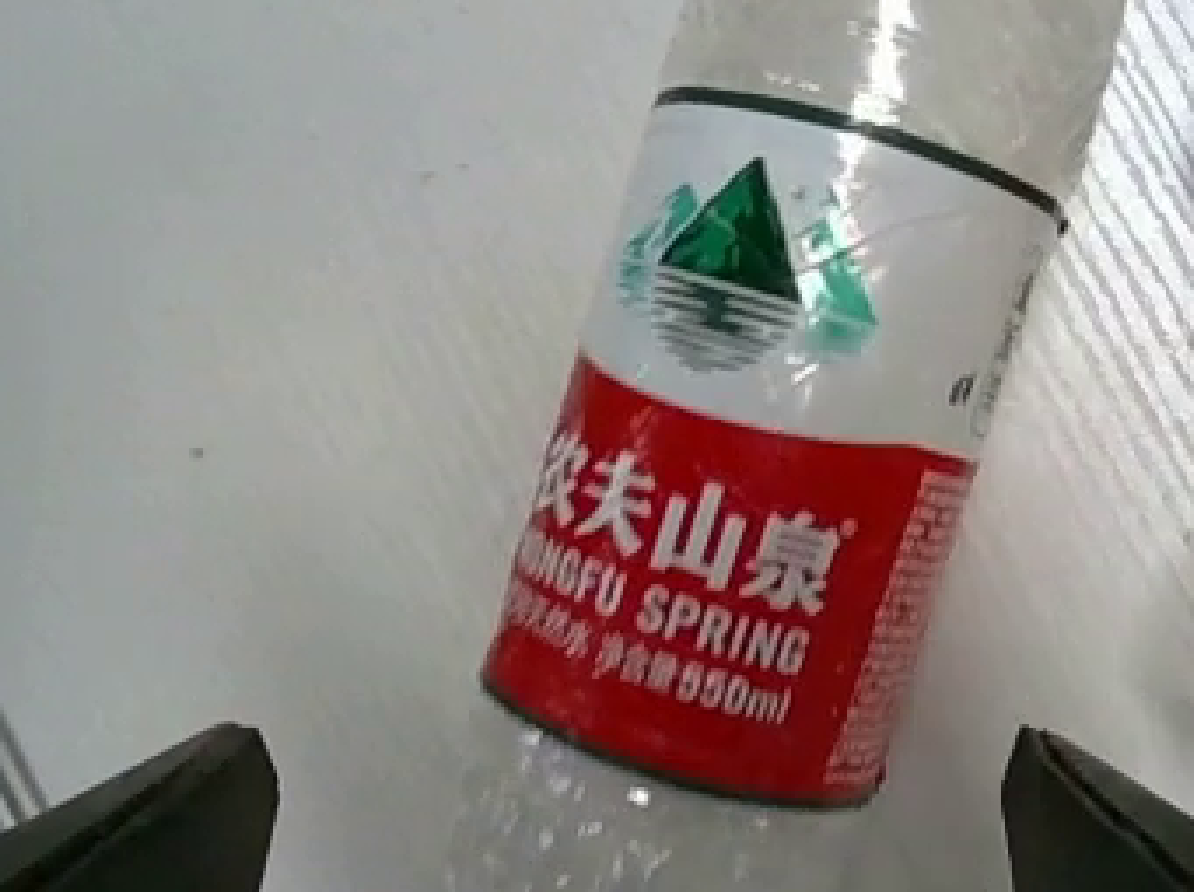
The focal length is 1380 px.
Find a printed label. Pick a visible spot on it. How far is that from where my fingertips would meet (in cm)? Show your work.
Where the fingertips would meet: pixel (636, 761), depth ≈ 14.9 cm
Printed label: pixel (814, 299), depth ≈ 17.4 cm
Forward = object depth - fingertip depth = 17.4 - 14.9 = 2.5 cm
Right of the fingertips ≈ 2.1 cm
Down from the fingertips ≈ -5.6 cm
Distance = sqrt(forward^2 + right^2 + down^2) = sqrt(2.5^2 + 2.1^2 + (-5.6)^2) = 6.5 cm
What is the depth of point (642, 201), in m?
0.188
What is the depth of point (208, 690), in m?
0.270
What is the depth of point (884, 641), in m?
0.192
